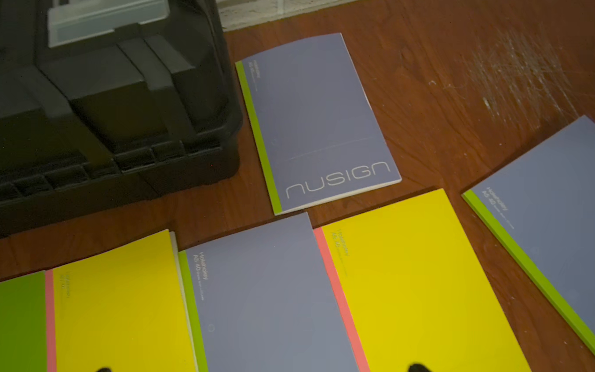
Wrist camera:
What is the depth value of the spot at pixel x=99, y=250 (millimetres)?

308mm

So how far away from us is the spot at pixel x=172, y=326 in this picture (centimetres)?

28.2cm

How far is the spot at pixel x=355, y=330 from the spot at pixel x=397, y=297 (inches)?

2.1in

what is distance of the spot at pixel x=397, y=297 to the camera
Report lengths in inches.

11.9in

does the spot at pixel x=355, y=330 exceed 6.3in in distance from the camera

yes

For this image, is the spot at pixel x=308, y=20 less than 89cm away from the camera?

yes

